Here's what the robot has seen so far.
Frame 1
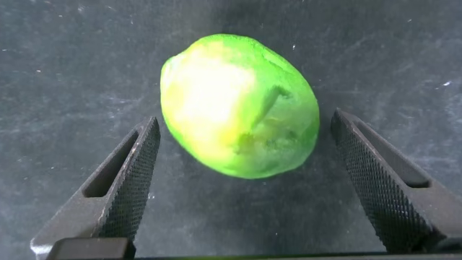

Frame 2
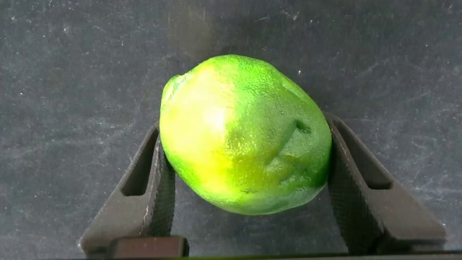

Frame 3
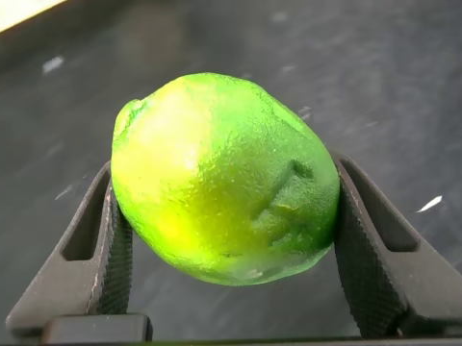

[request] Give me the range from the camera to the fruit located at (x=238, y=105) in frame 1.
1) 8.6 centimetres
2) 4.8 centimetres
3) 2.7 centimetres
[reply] 1) 8.6 centimetres
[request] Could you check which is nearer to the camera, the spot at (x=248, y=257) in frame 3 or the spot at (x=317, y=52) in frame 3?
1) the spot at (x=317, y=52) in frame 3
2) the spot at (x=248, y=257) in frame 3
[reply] 2) the spot at (x=248, y=257) in frame 3
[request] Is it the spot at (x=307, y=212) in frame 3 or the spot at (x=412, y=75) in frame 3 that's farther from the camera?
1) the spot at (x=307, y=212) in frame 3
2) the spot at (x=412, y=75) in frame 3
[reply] 2) the spot at (x=412, y=75) in frame 3
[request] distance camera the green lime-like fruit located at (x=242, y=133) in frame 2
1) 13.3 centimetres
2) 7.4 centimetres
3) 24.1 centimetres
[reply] 2) 7.4 centimetres
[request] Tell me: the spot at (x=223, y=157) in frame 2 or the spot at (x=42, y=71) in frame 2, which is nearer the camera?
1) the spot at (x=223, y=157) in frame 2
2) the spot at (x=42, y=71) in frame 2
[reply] 1) the spot at (x=223, y=157) in frame 2
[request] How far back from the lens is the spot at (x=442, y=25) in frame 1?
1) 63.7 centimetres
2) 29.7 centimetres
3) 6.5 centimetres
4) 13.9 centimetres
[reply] 4) 13.9 centimetres
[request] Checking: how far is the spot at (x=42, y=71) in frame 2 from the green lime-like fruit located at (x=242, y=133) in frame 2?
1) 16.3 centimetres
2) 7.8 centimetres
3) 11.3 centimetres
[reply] 3) 11.3 centimetres
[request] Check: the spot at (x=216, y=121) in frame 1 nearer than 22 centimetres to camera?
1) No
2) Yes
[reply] 2) Yes
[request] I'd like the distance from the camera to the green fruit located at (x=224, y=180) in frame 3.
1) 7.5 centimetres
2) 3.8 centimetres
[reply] 1) 7.5 centimetres
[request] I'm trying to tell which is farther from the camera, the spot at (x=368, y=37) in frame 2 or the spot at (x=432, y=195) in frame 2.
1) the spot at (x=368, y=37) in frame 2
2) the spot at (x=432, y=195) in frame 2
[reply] 2) the spot at (x=432, y=195) in frame 2
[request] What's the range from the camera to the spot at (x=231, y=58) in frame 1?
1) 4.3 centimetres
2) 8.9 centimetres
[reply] 2) 8.9 centimetres
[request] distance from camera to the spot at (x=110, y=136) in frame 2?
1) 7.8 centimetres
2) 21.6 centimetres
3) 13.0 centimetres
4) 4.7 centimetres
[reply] 3) 13.0 centimetres
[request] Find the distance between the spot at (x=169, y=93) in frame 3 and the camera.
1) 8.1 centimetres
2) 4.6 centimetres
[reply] 1) 8.1 centimetres
